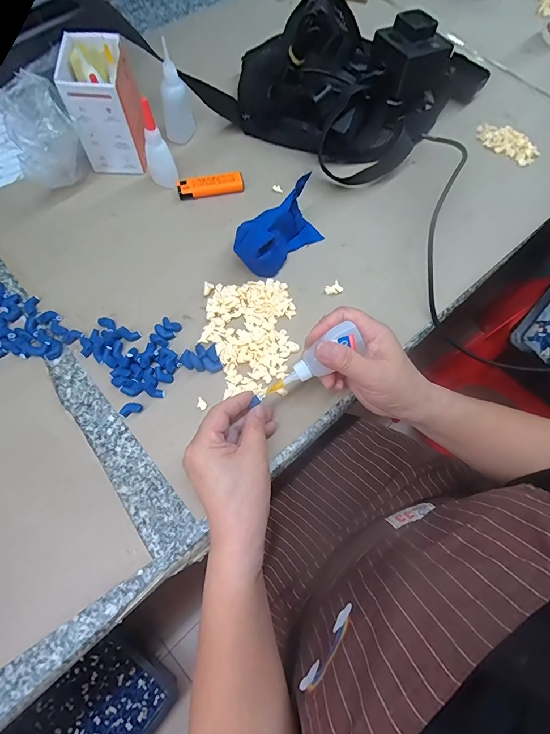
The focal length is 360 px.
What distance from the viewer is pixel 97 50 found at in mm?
425

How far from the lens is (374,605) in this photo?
0.757 ft

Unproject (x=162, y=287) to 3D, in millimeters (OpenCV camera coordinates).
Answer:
(-125, -87, 407)

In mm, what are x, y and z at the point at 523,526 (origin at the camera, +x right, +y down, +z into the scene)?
(155, 100, 215)

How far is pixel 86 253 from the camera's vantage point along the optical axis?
41.9 cm

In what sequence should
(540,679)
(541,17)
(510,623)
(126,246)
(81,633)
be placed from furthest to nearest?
(541,17), (126,246), (81,633), (510,623), (540,679)

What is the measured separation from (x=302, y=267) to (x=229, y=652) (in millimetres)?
366

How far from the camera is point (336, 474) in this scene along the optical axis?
0.42 meters

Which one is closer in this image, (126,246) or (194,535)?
(194,535)

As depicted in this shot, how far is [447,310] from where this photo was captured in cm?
40.2

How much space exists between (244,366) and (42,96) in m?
0.35

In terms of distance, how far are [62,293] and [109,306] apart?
0.177 feet

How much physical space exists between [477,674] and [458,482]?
0.28 m

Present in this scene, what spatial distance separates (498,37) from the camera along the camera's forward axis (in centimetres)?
70.1

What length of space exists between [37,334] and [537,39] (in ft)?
2.82

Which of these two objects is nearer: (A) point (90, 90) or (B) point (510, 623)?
(B) point (510, 623)

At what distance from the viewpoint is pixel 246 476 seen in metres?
0.27

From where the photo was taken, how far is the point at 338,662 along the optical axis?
218 millimetres

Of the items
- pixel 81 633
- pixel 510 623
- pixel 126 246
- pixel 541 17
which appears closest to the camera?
pixel 510 623

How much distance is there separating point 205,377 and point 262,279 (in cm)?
13.4

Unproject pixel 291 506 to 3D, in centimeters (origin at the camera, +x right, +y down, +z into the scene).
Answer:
(2.0, 17.2, 42.4)

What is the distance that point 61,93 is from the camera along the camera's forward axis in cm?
39.8

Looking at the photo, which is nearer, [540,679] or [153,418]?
[540,679]
